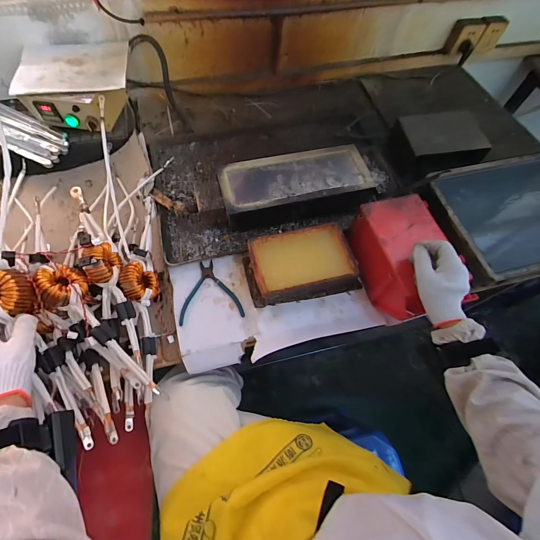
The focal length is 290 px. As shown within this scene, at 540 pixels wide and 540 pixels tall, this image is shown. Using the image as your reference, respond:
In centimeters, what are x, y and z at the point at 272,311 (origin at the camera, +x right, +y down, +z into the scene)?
(0.4, 8.4, 60.1)

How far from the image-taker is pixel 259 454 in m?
0.500

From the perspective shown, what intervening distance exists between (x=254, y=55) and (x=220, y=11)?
0.472 ft

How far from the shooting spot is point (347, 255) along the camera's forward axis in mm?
593

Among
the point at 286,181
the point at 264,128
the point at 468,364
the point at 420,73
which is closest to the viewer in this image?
the point at 468,364

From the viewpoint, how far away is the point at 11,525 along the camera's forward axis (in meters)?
0.250

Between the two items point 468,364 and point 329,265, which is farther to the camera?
point 329,265

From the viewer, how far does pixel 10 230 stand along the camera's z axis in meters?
0.671

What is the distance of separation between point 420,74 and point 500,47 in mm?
308

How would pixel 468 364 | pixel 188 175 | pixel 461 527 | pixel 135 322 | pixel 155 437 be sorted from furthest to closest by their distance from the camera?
pixel 188 175, pixel 135 322, pixel 155 437, pixel 468 364, pixel 461 527

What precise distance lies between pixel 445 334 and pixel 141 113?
0.963 m

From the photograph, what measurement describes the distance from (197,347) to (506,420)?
1.555 ft

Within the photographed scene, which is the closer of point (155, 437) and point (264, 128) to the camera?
point (155, 437)

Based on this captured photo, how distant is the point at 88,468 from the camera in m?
0.532

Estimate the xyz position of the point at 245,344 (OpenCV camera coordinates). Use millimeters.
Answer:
(-47, 146, 577)

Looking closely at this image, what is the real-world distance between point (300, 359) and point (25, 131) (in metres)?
1.219

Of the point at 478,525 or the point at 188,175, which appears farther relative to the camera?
the point at 188,175

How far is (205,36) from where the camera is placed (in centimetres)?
82.1

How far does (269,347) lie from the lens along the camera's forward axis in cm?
55.7

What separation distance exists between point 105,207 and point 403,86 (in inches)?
38.33

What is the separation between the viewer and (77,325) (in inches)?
19.17

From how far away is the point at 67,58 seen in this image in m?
0.744

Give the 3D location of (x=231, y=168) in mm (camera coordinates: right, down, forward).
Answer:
(-88, -232, 671)
